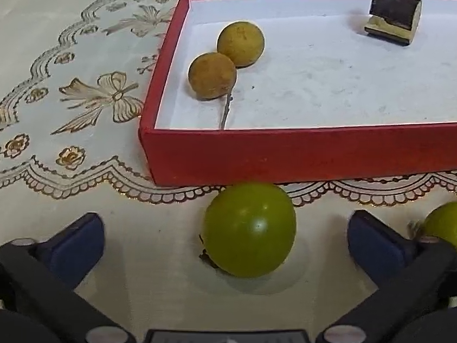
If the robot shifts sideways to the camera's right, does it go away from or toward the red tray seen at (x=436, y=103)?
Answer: toward
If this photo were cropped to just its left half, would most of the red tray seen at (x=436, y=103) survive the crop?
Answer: no
